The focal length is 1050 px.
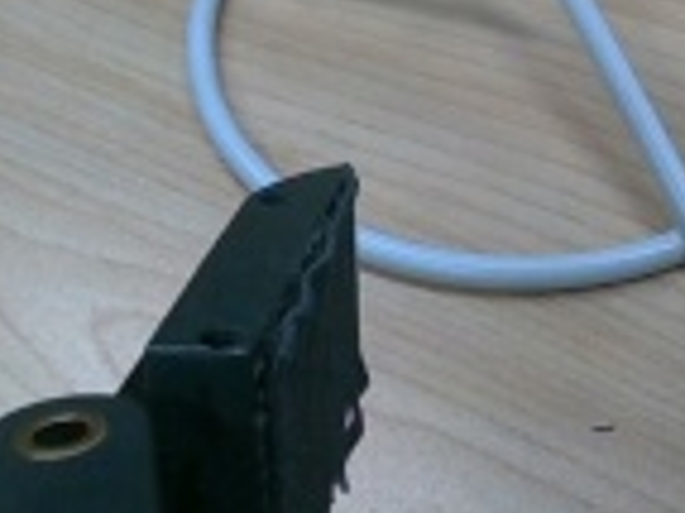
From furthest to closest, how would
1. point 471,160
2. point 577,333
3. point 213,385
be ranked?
point 471,160 > point 577,333 > point 213,385

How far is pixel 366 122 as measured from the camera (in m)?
0.196

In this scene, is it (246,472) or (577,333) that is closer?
(246,472)

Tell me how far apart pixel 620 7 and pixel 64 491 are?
0.166m

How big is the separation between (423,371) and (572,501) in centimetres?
3.1

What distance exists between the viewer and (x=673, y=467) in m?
0.150

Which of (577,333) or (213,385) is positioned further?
(577,333)

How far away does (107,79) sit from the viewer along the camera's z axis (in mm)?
213

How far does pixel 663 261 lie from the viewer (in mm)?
164

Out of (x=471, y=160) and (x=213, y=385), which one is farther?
(x=471, y=160)

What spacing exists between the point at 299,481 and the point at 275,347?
0.011 metres

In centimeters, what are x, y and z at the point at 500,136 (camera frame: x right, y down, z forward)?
(2.9, -2.2, 18.8)

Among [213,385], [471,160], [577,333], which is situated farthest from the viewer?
[471,160]

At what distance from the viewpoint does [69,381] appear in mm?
176

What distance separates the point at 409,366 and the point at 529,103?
0.058 m

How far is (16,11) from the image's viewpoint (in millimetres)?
228

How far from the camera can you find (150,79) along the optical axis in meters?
0.211

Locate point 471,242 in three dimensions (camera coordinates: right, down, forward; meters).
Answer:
(0.022, -0.002, 0.177)

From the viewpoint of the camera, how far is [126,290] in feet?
0.603

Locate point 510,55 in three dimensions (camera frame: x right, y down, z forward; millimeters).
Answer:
(33, -39, 199)

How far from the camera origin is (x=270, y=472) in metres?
0.074

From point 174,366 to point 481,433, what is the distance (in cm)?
9.3

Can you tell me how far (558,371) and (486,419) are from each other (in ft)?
0.044
